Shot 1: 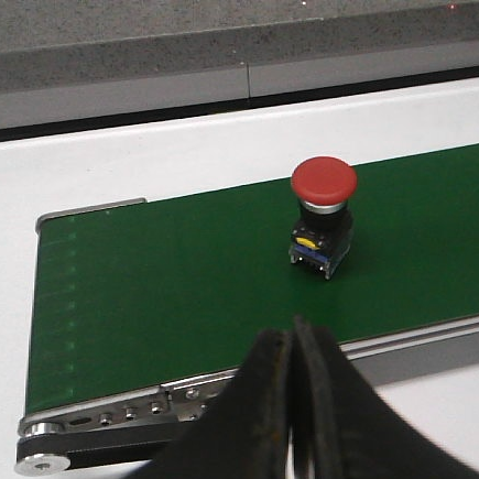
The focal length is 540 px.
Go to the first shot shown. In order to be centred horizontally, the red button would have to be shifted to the left.
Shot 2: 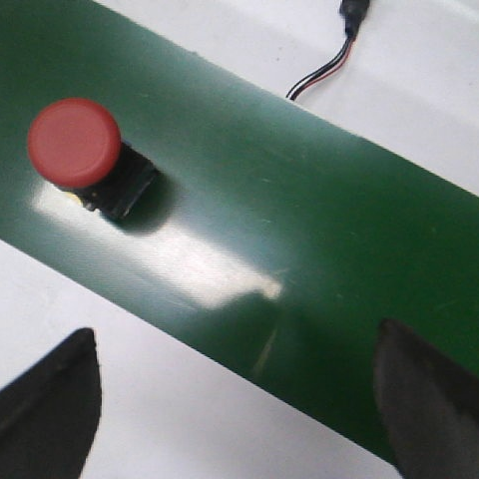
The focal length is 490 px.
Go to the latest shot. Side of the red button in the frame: left.
